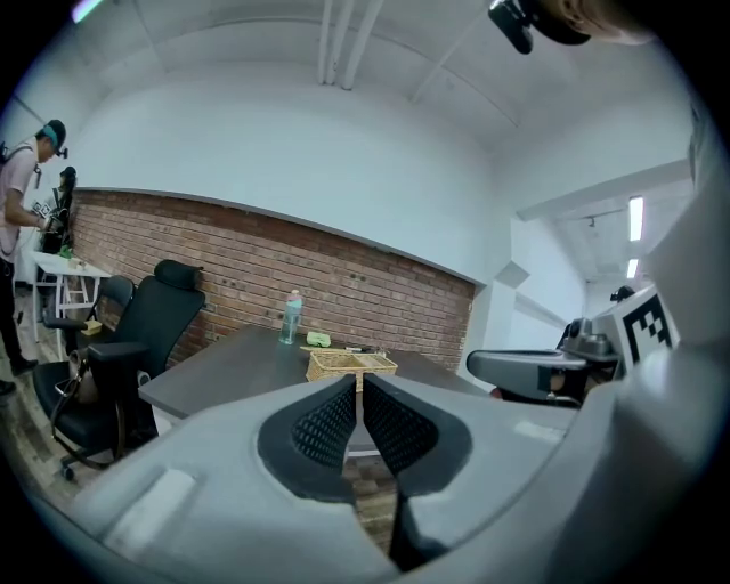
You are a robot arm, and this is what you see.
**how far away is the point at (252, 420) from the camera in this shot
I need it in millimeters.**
~51mm

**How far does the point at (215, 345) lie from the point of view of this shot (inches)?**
~20.8in

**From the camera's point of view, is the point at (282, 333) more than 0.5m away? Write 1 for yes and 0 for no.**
1

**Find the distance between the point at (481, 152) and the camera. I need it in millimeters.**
~1443mm

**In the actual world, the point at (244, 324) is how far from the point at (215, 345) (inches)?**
~17.6in

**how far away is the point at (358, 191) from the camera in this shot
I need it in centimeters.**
~101.0cm

